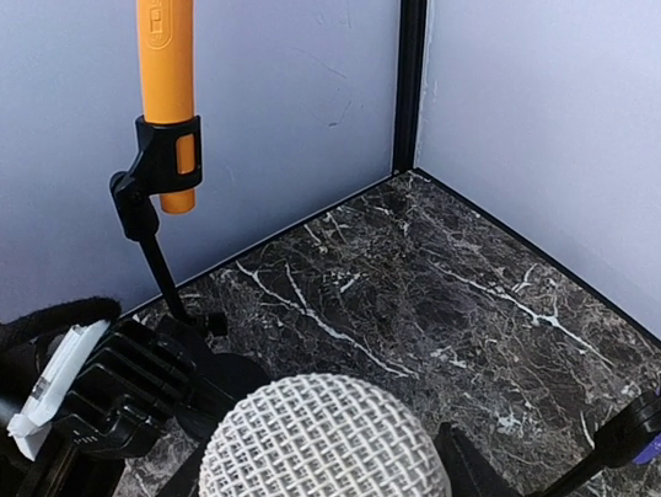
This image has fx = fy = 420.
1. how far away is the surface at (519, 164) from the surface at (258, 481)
60.7 cm
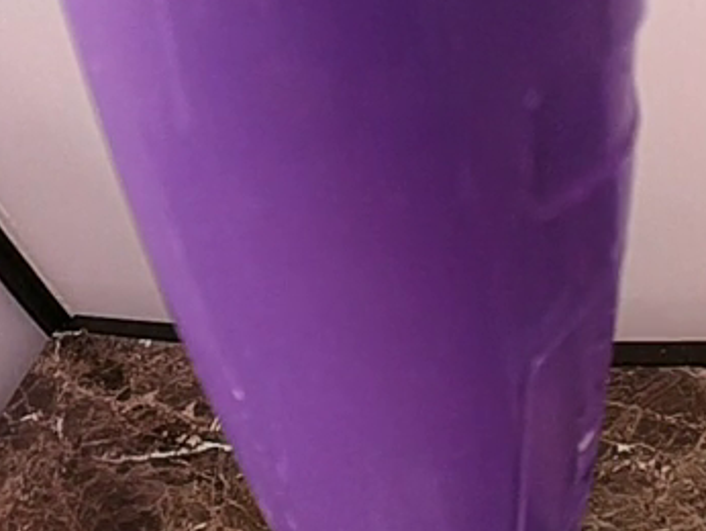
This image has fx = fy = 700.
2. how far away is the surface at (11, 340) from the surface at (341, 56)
82.1 cm
